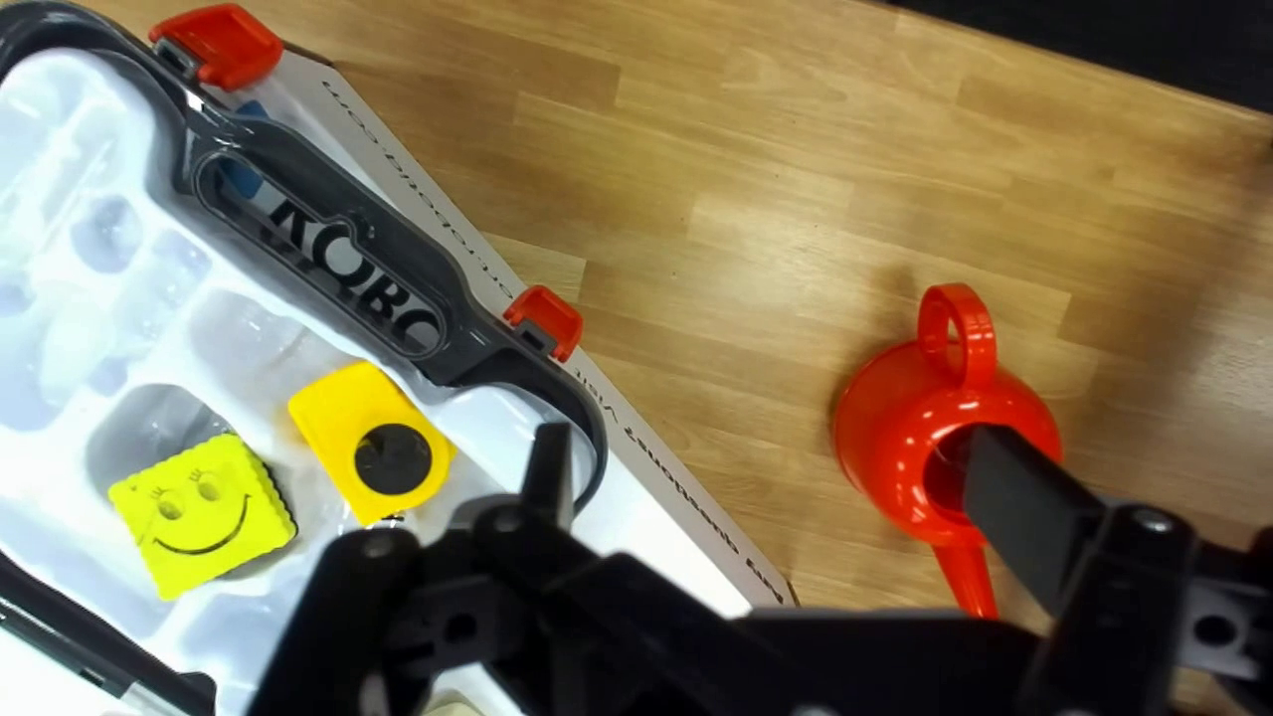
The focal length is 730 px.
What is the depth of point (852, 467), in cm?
42.1
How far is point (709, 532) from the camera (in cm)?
39.1
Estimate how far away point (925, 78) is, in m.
0.40
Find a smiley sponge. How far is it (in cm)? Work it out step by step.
Location: (203, 516)
Edge pixels: (175, 456), (230, 571)
Size in the image = √((230 - 175)² + (571 - 456)²) = 127 px
Physical size ≈ 5.1 cm
Depth = focal length × physical size / size in the image = 730 × 5.1 / 127 = 29.3 cm
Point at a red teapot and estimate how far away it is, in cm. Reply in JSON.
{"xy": [890, 439], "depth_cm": 38.0}
